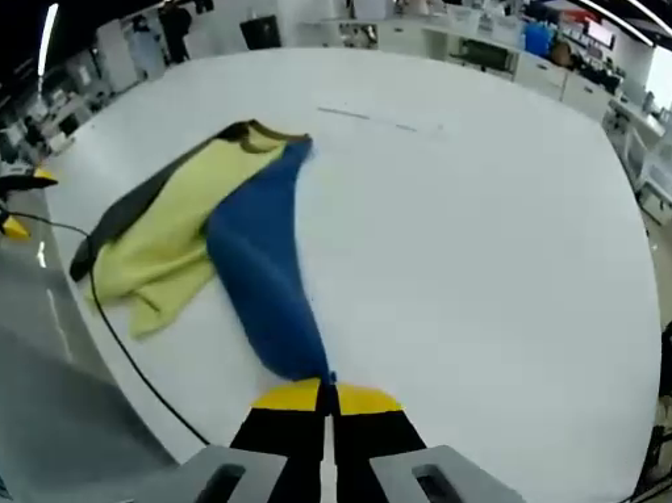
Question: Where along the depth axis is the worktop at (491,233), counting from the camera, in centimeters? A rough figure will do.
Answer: 30 centimeters.

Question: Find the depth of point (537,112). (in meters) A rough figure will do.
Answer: 0.53 meters.

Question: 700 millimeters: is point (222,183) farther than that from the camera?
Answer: No.

